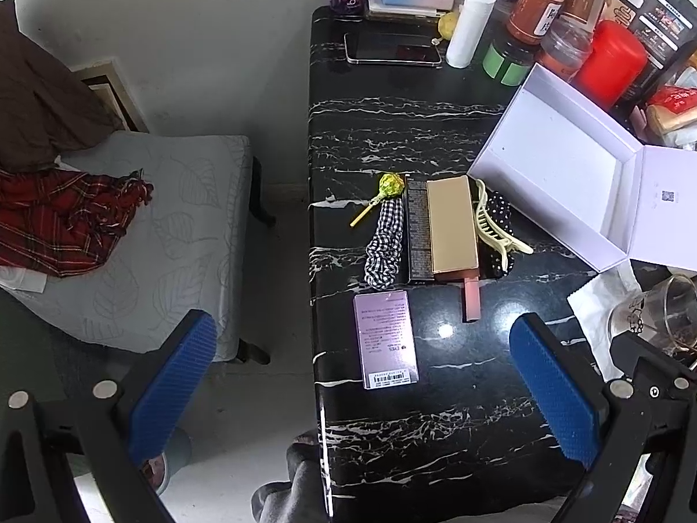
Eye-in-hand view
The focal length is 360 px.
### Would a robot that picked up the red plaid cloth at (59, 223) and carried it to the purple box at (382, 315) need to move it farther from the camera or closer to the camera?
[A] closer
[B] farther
[A]

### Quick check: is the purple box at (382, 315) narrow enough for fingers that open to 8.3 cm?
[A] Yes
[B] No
[A]

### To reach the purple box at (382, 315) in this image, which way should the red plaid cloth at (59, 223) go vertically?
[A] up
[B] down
[B]

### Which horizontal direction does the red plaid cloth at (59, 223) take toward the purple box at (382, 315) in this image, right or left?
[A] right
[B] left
[A]

